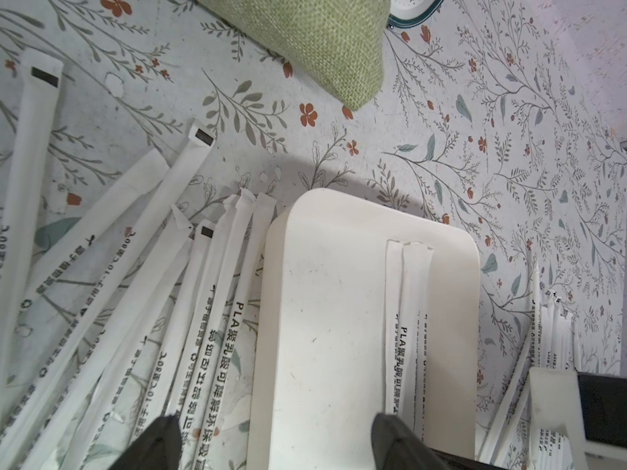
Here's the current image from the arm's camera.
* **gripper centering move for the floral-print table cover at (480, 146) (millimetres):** right: 215 and up: 48
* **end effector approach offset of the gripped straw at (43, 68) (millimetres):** 92
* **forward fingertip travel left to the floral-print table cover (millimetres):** 283
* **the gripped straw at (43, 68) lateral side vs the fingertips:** left
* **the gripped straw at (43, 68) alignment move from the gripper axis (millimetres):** left: 107 and up: 101
